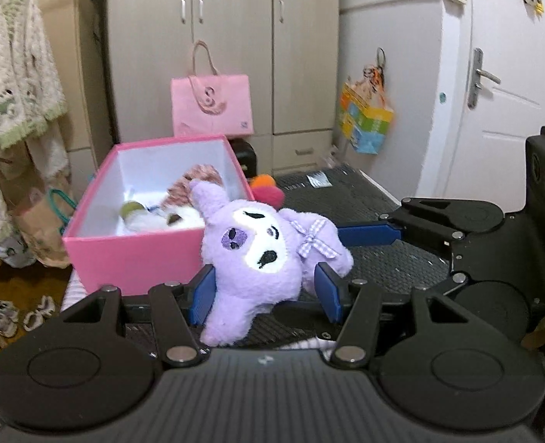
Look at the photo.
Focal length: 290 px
(1) the white plush seen at (160, 218) further from lens than the open pink box seen at (129, 258)
Return JSON.
Solution: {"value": true}
(2) Not the pixel distance, the real one: how far is the purple plush toy seen at (260, 258) from the pink paper bag seen at (212, 106) (meters)? Return JSON.
Solution: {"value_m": 1.025}
(3) Report the depth value at the pink paper bag seen at (212, 106). Measure in meters. Return JSON.
Solution: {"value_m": 1.038}
(4) Which has more distance from the camera: the point at (456, 310) or the purple plush toy seen at (260, 258)? Return JSON.
Solution: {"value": "purple plush toy seen at (260, 258)"}
(5) Estimate how far from the lens the point at (371, 156) is. Measure in meters. Return JSON.
Solution: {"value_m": 1.181}
(6) How far away from the viewer does the point at (172, 318) sit (meters)? Return JSON.
Solution: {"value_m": 0.079}
(7) Can you estimate how far the open pink box seen at (129, 258) is from the white plush seen at (160, 218) (meters)? Return JSON.
Solution: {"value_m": 0.099}
